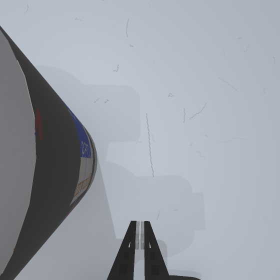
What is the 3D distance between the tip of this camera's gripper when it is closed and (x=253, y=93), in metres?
0.13

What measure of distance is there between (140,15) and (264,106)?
0.396 feet

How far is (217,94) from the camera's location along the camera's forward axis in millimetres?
127

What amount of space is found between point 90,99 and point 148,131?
45mm

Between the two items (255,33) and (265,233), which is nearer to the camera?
(265,233)

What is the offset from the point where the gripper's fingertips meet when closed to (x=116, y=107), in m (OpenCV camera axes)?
(-0.016, -0.070, 0.021)

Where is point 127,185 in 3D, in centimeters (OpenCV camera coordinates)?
(-0.8, 3.0, 10.8)

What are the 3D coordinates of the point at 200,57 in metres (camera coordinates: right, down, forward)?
(0.047, -0.064, 0.129)

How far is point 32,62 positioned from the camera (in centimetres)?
10.9

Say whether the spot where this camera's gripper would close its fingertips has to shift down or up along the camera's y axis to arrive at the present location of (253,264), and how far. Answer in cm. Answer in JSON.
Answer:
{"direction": "down", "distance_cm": 3.9}

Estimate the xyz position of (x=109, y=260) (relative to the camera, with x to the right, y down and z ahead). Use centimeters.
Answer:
(-1.9, 7.3, 10.1)

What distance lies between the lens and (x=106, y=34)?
0.392 ft

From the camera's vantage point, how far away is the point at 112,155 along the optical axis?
10.9cm

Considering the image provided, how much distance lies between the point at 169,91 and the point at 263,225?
11.8 cm

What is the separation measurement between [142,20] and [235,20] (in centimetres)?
8.0

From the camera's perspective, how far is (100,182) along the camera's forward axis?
106mm

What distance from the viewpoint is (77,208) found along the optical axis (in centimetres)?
10.2

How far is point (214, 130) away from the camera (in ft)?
0.40

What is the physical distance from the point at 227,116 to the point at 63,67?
4.83 inches

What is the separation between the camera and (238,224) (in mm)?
117

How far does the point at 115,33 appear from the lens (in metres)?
0.12

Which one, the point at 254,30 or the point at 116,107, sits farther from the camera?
the point at 254,30

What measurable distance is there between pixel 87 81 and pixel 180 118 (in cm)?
7.0
